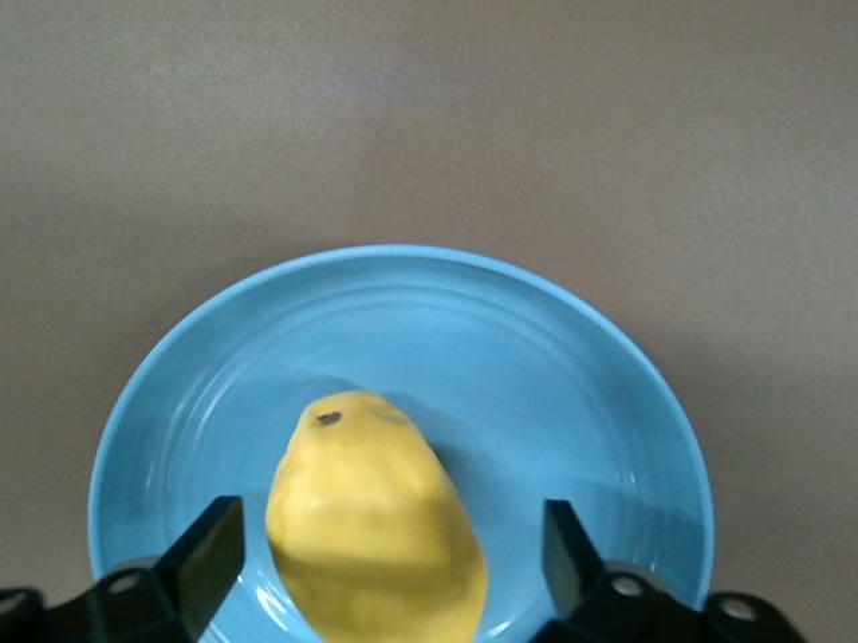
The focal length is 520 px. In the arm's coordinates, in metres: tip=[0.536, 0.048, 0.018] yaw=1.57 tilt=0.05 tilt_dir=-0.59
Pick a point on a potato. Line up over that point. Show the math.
Potato: pixel (373, 521)
Going straight down, the gripper lands at: (398, 512)
Offset right in the image ~ -0.003 m
Offset up in the image ~ 0.016 m
Image right, in the arm's axes = (cos(yaw), sin(yaw)) = (cos(1.57), sin(1.57)) = (0.001, 1.000)
Image up, in the arm's axes = (-sin(yaw), cos(yaw)) = (-1.000, 0.001)
Move = offset right * image right + offset up * image up = -0.003 * (0.001, 1.000) + 0.016 * (-1.000, 0.001) = (-0.016, -0.003) m
New position = tip + move = (0.536, 0.048) + (-0.016, -0.003) = (0.520, 0.045) m
Length of the move = sqrt((-0.016)**2 + (-0.003)**2) = 0.016 m
Lined up before moving (within 0.02 m)? 0.016 < 0.02, so yes
